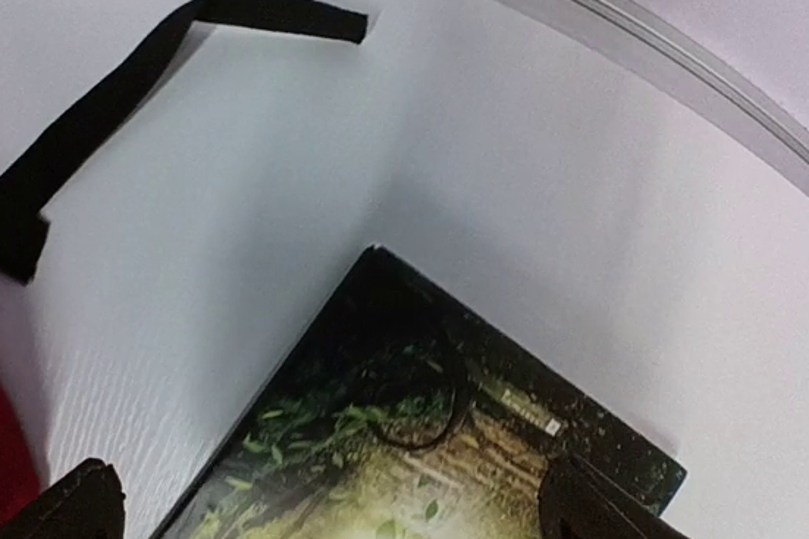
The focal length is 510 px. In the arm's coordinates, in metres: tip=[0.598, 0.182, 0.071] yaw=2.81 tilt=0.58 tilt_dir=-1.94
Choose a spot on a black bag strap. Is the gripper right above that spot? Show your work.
Black bag strap: at (99, 125)
Spot straight below the gripper: (339, 423)
Offset right in the image ≈ -0.086 m
Offset up in the image ≈ 0.100 m
Image right, in the arm's axes = (cos(yaw), sin(yaw)) = (cos(2.81), sin(2.81)) = (-0.946, 0.326)
Image up, in the arm's axes = (-sin(yaw), cos(yaw)) = (-0.326, -0.946)
Move = offset right × image right + offset up × image up = -0.086 × (-0.946, 0.326) + 0.100 × (-0.326, -0.946) = (0.049, -0.123) m
New position = tip + move = (0.598, 0.182) + (0.049, -0.123) = (0.647, 0.059) m
Distance to move = √(0.049² + (-0.123)²) = 0.132 m
Lined up (within 0.02 m)? 0.132 ≥ 0.02, so no
